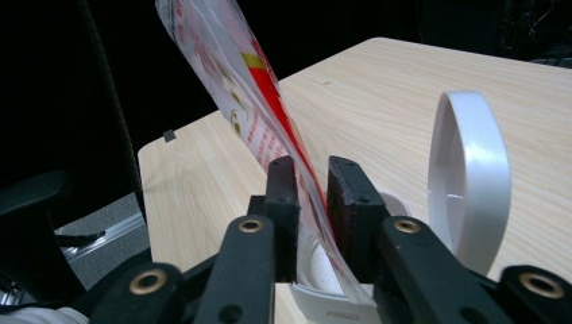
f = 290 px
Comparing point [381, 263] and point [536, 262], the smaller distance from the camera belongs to point [381, 263].
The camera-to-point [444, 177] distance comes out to 163 millimetres.
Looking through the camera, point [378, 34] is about 1494 millimetres away.
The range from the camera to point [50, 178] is 442 millimetres.
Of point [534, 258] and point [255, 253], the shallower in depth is point [255, 253].
